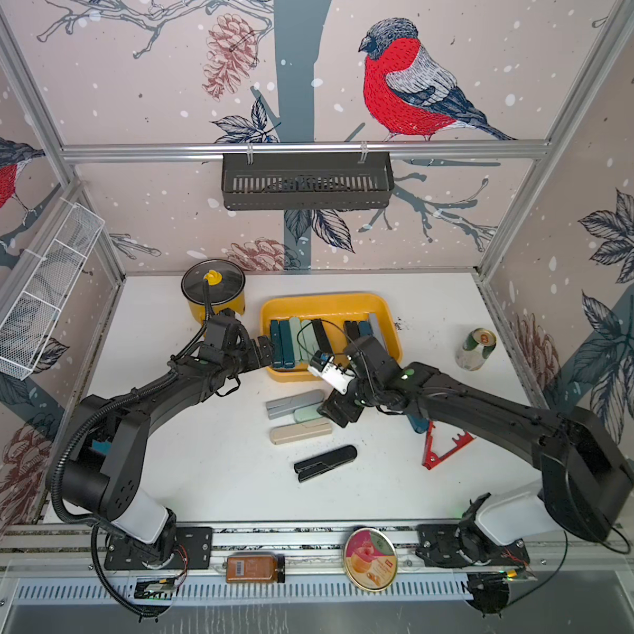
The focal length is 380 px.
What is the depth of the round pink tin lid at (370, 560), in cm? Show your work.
Edges: (343, 560), (398, 560)
Real size ≈ 10.1 cm
Apparent size = 398 - 343 = 55 px
Depth = focal length × real size / apparent size = 380 × 10.1 / 55 = 69.8 cm
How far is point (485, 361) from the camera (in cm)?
97.9
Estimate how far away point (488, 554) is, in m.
0.659
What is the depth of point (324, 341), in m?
1.031
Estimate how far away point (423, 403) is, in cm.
58.1
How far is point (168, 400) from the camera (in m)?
0.557
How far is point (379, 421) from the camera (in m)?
0.916
